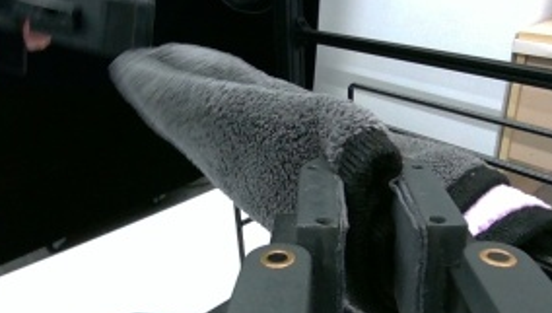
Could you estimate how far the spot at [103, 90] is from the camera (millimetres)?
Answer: 1372
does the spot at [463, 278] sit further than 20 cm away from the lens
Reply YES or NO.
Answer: NO.
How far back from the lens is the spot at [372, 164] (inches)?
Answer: 3.8
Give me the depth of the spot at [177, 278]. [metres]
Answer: 0.523
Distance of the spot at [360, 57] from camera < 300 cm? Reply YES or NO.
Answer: YES.
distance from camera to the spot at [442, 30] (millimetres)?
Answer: 1362
